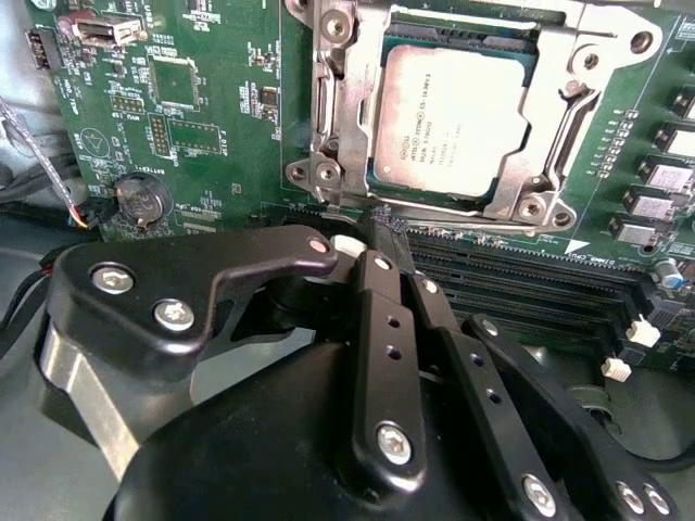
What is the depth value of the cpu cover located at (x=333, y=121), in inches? Estimated at 5.5 in.
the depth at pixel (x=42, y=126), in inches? 7.6 in from the camera.
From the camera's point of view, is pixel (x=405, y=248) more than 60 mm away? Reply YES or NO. YES.
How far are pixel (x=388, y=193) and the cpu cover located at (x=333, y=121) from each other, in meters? roughly 0.032 m
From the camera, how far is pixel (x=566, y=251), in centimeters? 15.5 cm, roughly.
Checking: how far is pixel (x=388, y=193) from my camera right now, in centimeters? Close to 15.2 cm.
